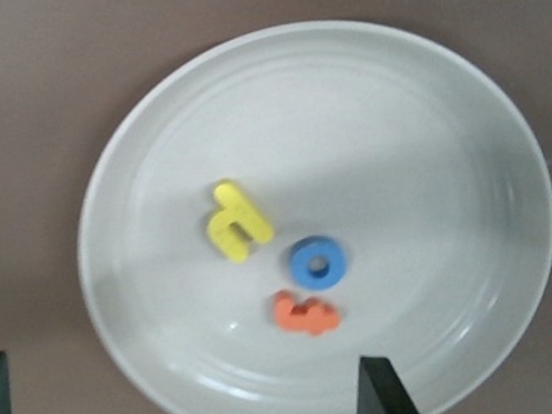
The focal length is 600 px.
Input: Can you see whether the surface at column 417, row 404 or the beige plate at column 193, row 112 is farther from the camera?
Output: the surface at column 417, row 404
Input: Is the surface at column 293, row 324 in excess of 10 centimetres from the lens? (Y/N)
Output: Y
Input: Camera distance of the surface at column 221, row 385?
Output: 29.0 centimetres
